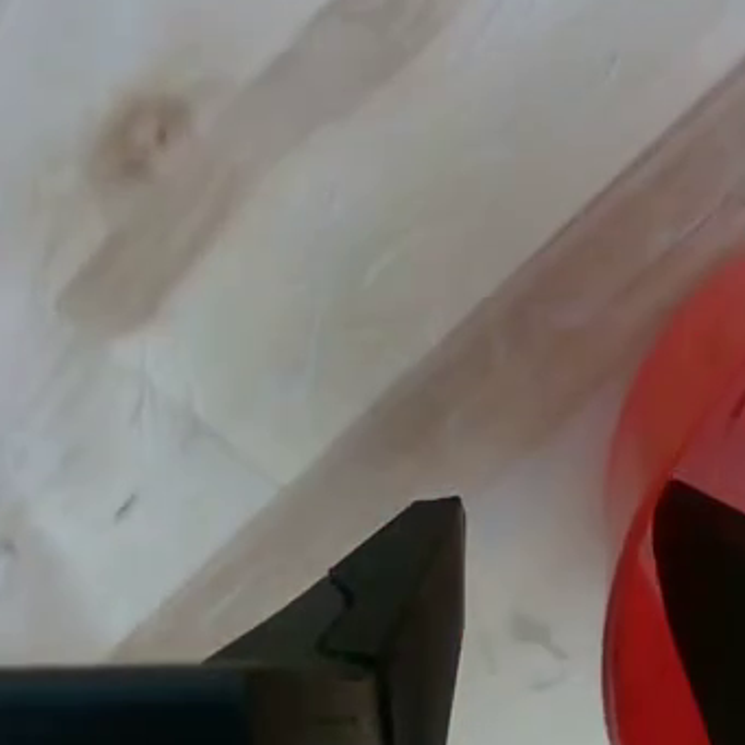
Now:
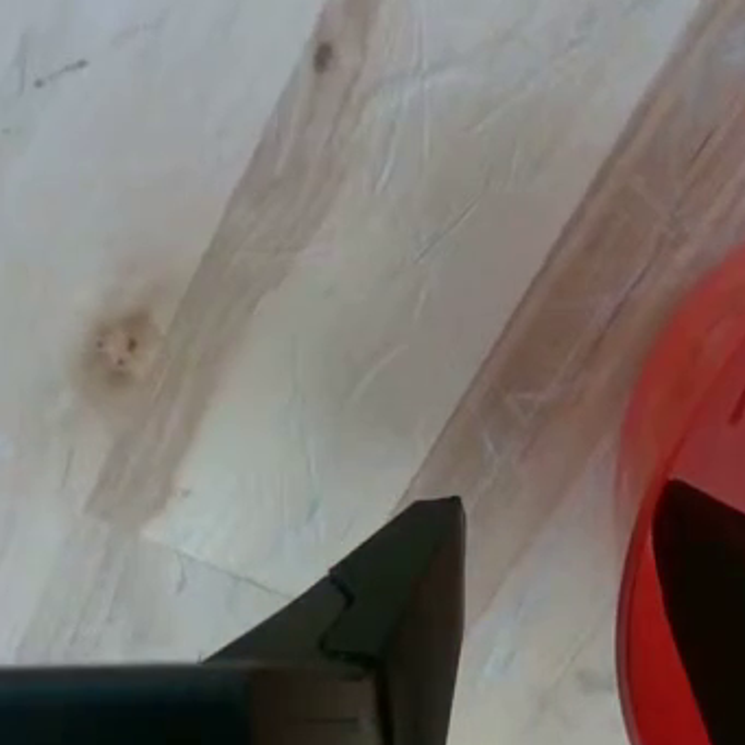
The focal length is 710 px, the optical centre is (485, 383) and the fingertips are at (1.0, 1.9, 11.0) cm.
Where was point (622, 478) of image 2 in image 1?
[624, 440]
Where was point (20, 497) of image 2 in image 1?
out of view
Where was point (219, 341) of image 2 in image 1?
[256, 162]
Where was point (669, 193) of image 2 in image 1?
out of view
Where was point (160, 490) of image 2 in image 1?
[143, 307]
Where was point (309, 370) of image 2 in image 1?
[339, 222]
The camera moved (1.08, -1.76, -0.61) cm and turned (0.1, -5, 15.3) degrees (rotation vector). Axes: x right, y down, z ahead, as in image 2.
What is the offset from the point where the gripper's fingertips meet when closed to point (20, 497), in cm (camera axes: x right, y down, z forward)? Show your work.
Match in image 1: out of view, so can't triangulate
Depth by eye ≈ 12.2 cm
Right of the camera = (x − centre x) × depth / focal length = (20 − 485) × 12.2 / 710 = -8.0 cm
Down from the camera = (y − centre y) × depth / focal length = (497 − 383) × 12.2 / 710 = 2.0 cm
Offset = (right, down, depth) − fingertips = (-8.0, 2.0, 12.2) − (1.0, 1.9, 11.0) = (-9.0, 0.1, 1.2) cm
Would closing now pinch that exact spot? no
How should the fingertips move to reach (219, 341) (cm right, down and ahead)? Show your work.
Match in image 1: (256, 162)
Lens distortion: small
Corrected for the turn = (256, 162) rotated by (-0.1, 5, -15.3) degrees = (274, 228)
Parallax in y = 228 − 341 = -113 px
Pixels from centre = 228 − 383 = -155 px
Depth = (focal length × move down − pixels from centre × move ahead) / parallax = (710 × (-1.76) − (-155) × (-0.61)) / (-113) = (-1249.6 − 94.55) / (-113) = -1344.15 / (-113) = 11.9 cm
Right of the camera = (x − centre x) × depth / focal length = (219 − 485) × 11.9 / 710 = -4.5 cm
Down from the camera = (y − centre y) × depth / focal length = (341 − 383) × 11.9 / 710 = -0.7 cm
Offset = (right, down, depth) − fingertips = (-4.5, -0.7, 11.9) − (1.0, 1.9, 11.0) = (-5.5, -2.6, 0.9) cm
Would closing now pinch that exact spot? no
